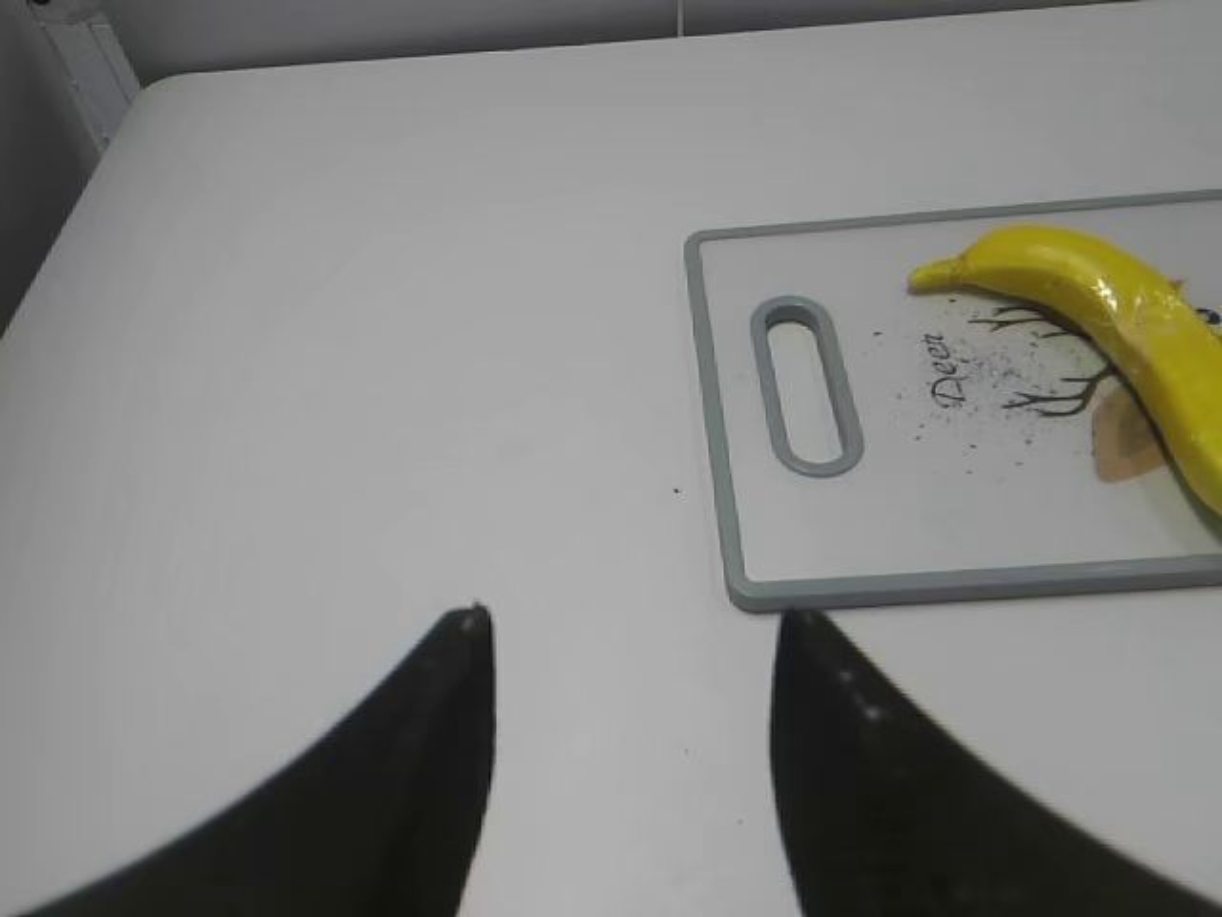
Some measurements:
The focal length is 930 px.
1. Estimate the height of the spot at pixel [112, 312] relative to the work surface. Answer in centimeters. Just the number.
0.0
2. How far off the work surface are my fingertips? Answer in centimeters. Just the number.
22.1
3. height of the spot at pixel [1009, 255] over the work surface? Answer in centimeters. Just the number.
2.9
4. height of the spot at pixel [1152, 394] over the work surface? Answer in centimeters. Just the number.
2.2
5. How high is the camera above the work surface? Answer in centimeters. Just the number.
33.5
